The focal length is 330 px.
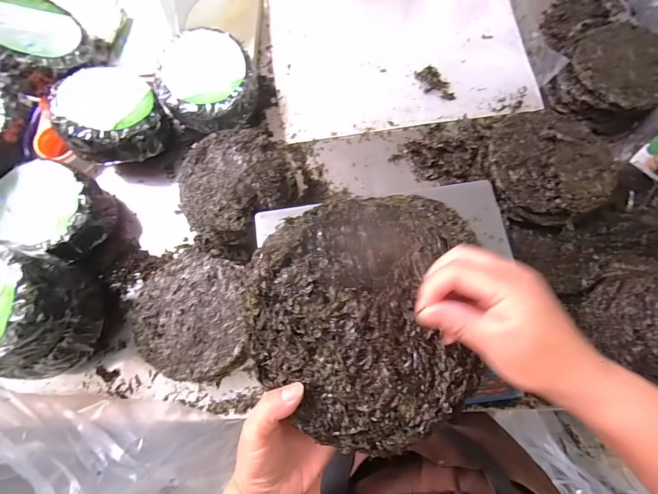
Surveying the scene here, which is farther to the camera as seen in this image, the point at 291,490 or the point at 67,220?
the point at 67,220

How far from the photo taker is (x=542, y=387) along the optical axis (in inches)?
8.27

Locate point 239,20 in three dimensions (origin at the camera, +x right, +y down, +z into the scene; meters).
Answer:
(-0.201, -0.508, 0.742)

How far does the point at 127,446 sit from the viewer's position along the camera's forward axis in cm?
47.4

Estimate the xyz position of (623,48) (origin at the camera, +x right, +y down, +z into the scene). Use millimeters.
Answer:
(570, -384, 640)

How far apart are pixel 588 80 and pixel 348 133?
18.40 inches

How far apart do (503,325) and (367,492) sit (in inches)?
9.27

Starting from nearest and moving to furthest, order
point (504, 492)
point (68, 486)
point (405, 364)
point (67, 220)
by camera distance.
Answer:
point (405, 364), point (504, 492), point (68, 486), point (67, 220)

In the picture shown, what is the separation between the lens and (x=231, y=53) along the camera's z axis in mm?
649

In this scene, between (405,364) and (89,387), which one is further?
(89,387)

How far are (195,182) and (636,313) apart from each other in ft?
2.37

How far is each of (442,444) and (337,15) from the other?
87.8 centimetres

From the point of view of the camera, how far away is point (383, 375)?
0.26 metres

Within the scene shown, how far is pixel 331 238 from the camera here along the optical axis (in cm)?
28.3

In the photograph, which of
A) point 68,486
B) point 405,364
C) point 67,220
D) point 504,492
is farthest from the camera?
point 67,220

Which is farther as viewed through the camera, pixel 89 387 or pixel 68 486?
pixel 89 387

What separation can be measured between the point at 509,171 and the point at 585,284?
0.800ft

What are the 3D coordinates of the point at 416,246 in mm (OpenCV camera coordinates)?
(76, -1, 289)

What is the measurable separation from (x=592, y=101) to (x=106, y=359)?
1.04 metres

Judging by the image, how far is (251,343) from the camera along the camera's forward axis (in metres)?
0.26

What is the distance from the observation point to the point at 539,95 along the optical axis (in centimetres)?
69.8

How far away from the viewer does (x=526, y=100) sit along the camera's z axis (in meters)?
0.70

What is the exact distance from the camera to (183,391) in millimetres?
592
